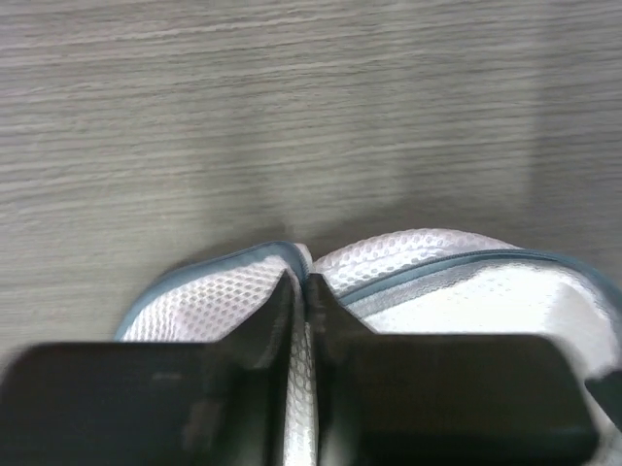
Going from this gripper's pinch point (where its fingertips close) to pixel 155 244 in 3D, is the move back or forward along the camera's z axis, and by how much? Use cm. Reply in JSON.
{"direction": "forward", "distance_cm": 2.5}

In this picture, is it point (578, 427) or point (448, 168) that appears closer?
point (578, 427)

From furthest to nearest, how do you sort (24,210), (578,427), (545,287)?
(24,210), (545,287), (578,427)

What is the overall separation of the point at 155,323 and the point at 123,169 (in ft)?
0.222

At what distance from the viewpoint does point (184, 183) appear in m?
0.165

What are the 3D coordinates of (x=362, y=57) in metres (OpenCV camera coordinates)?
(0.020, -0.070, 0.150)

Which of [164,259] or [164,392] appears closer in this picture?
[164,392]

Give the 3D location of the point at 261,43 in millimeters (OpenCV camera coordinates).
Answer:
(-20, -75, 149)

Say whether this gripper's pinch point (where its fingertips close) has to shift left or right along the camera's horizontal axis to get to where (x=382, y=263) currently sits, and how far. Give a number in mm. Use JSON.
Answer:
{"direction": "right", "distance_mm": 31}

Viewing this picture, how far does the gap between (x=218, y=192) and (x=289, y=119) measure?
4.4cm

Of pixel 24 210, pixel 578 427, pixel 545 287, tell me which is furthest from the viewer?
pixel 24 210

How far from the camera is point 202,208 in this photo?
16.9 cm

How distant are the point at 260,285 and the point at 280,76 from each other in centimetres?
8.4

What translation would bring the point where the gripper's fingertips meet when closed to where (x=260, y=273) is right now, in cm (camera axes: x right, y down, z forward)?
(-1.7, -0.3, 0.6)

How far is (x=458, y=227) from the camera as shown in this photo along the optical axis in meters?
0.172

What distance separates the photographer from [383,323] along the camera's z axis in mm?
159

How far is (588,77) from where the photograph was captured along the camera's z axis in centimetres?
15.3

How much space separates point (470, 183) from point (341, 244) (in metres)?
0.062

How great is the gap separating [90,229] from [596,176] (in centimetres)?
22.6

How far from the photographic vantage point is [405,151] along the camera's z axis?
0.530ft

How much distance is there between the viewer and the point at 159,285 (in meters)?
0.172

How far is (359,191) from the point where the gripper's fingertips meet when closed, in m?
0.047

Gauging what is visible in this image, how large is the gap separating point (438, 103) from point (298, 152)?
0.061 metres

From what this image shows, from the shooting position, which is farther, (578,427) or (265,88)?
(265,88)

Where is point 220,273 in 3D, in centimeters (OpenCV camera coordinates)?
(-3.9, 1.6, 16.1)

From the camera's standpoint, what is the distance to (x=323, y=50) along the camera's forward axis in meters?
0.150

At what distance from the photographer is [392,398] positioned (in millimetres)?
31
